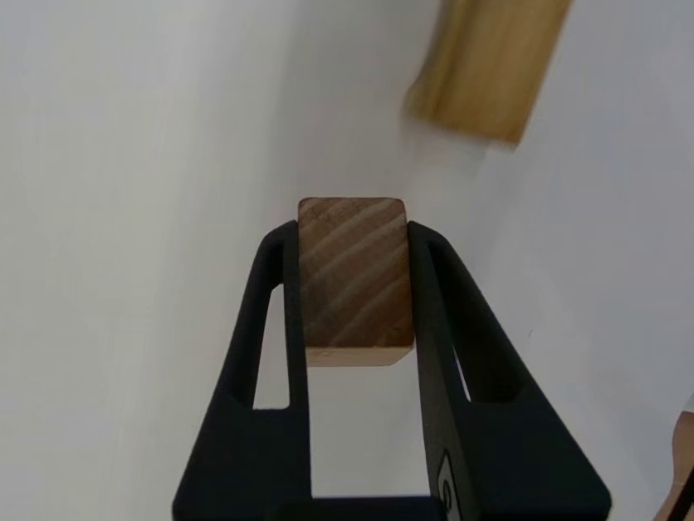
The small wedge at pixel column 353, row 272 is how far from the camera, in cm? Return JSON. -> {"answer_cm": 11.7}
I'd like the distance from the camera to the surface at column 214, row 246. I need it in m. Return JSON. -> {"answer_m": 0.242}
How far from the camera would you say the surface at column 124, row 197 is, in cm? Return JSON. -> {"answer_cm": 23.0}
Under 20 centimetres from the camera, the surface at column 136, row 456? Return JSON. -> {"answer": false}
